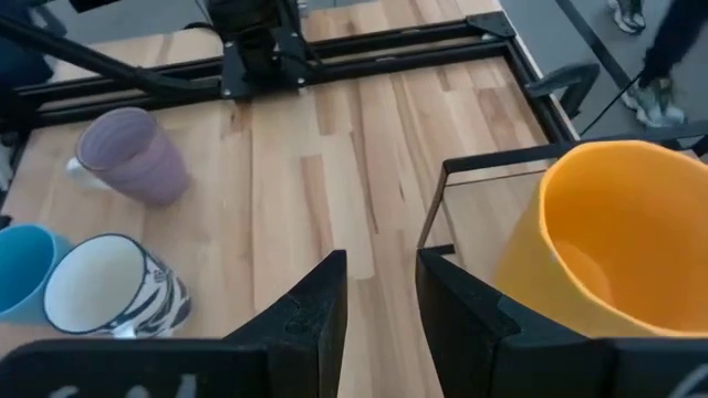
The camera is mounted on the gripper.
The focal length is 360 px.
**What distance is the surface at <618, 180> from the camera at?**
Looks like 7.0 inches.

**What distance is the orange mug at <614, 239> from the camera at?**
Looks like 7.8 inches.

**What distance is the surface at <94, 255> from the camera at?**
Looks like 12.2 inches.

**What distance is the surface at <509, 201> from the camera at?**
Looks like 10.4 inches.

